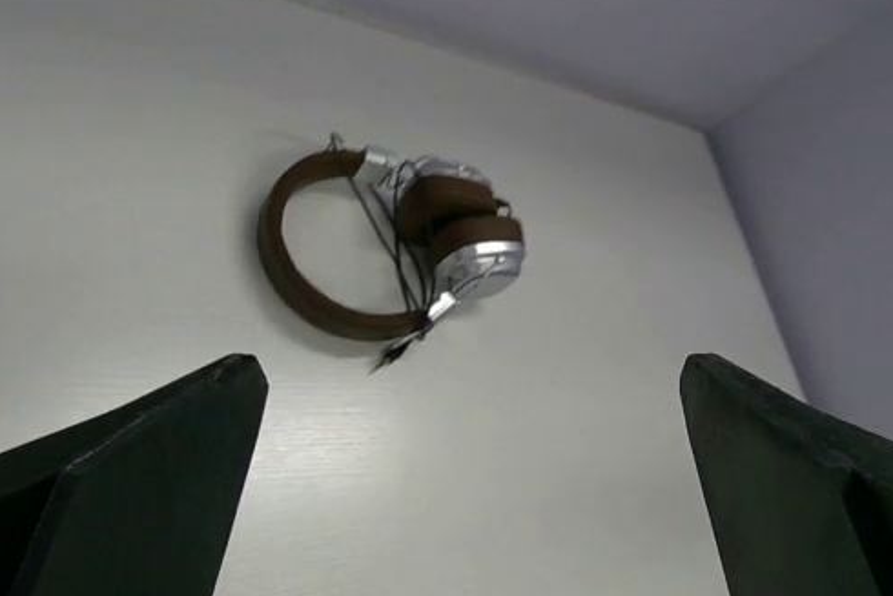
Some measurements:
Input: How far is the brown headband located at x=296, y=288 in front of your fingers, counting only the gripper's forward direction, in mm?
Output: 220 mm
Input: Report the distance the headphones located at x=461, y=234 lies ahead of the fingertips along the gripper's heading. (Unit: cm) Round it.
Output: 29 cm
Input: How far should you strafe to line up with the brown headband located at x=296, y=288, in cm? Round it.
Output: left by 13 cm
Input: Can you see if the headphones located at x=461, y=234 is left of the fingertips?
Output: yes
